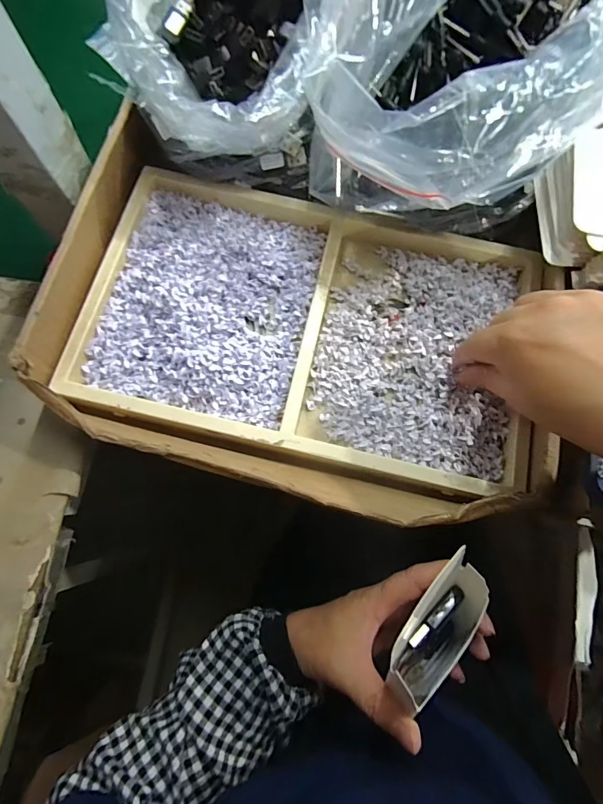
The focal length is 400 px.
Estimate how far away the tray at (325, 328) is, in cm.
29.3
